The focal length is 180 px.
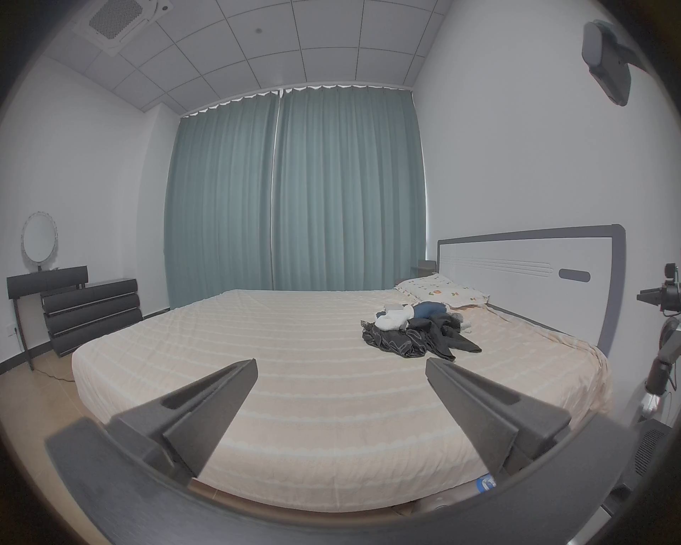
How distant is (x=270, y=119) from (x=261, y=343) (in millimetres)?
2462

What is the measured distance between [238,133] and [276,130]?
20.28 inches

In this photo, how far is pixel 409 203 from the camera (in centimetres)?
189.1

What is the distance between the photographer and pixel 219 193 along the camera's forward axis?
184.5 cm

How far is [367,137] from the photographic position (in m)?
1.792

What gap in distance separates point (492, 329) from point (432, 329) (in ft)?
1.212

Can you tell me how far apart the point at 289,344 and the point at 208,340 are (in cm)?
34.8

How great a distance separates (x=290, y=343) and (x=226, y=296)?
1.047m

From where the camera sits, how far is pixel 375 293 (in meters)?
1.480

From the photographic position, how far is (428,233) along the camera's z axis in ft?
6.064

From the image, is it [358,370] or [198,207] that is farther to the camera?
[198,207]

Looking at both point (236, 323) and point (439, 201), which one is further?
point (439, 201)

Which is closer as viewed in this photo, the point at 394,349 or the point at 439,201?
the point at 394,349

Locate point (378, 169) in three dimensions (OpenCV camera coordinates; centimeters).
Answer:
(42.6, -113.3, 183.9)

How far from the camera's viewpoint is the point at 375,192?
186.6cm

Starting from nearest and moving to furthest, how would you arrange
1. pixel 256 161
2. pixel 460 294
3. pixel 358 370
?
1. pixel 358 370
2. pixel 460 294
3. pixel 256 161

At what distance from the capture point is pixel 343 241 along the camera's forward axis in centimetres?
191.9

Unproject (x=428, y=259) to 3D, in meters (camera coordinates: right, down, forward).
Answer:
(0.969, -0.134, 1.887)

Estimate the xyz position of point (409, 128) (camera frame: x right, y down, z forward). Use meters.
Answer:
(0.840, -1.723, 1.776)

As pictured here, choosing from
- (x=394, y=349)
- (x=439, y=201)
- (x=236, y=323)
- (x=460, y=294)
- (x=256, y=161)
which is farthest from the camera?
(x=256, y=161)

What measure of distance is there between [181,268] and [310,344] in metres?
2.353

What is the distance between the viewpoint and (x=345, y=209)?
74.20 inches

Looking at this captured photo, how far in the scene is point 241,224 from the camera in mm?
1890
